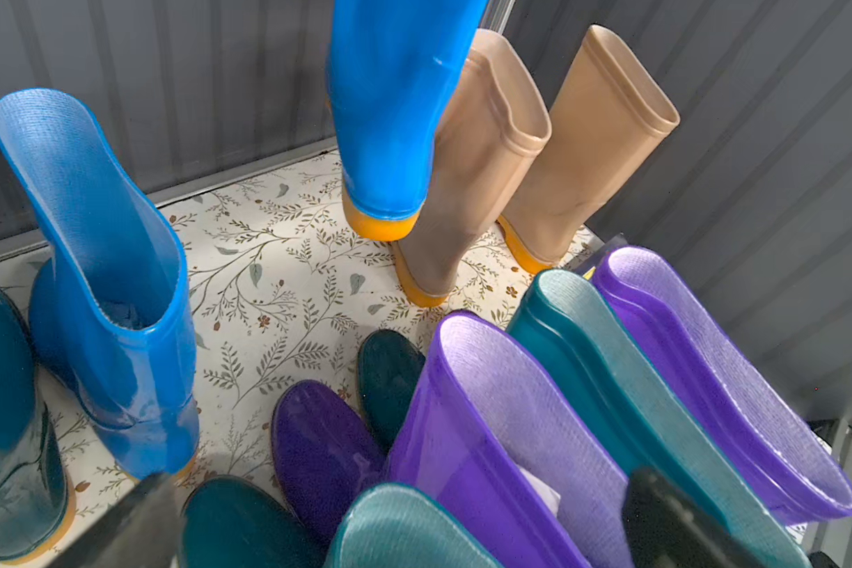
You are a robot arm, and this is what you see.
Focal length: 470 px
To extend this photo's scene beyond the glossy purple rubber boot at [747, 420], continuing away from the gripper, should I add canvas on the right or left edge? right
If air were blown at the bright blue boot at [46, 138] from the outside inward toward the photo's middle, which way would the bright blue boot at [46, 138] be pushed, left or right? right
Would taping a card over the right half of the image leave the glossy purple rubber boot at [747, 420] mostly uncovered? no
